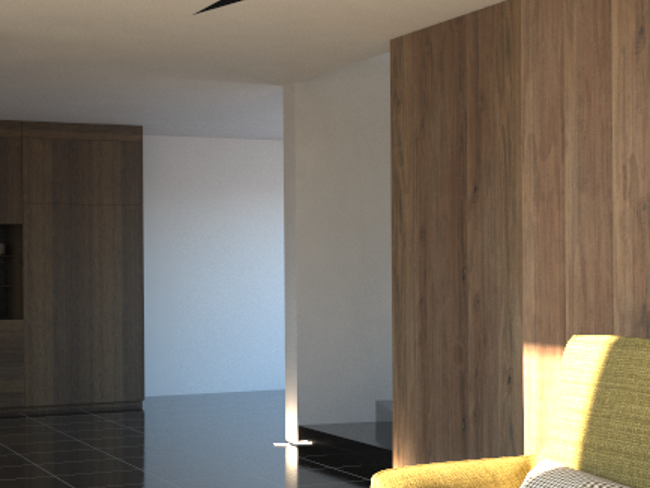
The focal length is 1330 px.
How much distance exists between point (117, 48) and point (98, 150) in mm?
4447

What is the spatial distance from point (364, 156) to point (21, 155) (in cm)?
393

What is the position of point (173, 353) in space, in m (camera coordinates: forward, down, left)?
(13.91, 1.14, 1.57)

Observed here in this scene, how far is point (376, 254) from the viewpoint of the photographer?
10.1 m

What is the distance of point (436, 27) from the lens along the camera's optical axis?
7517 mm

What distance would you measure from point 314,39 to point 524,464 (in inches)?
162

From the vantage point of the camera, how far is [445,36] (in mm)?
7420

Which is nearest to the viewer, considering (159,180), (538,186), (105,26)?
(538,186)

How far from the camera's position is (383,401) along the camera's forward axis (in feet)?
32.6

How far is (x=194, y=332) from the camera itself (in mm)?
14005

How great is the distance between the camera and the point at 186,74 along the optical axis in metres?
9.48

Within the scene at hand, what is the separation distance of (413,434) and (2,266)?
656 cm

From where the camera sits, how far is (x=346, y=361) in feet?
32.7

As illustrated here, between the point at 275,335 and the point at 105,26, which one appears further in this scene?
the point at 275,335

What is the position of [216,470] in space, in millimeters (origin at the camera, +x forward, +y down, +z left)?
(8714, 1482, 704)

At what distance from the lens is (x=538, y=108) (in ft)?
16.8

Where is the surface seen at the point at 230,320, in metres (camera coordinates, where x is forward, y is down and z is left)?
(14.17, 0.81, 1.00)

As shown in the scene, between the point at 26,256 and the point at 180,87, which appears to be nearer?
the point at 180,87

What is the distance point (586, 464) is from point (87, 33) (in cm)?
466

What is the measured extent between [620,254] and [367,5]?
110 inches

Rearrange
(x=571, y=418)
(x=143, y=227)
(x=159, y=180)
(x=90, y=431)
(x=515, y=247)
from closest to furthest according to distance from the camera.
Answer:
(x=571, y=418)
(x=515, y=247)
(x=90, y=431)
(x=143, y=227)
(x=159, y=180)

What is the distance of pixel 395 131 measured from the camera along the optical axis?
7.97 m

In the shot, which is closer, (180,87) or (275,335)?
(180,87)
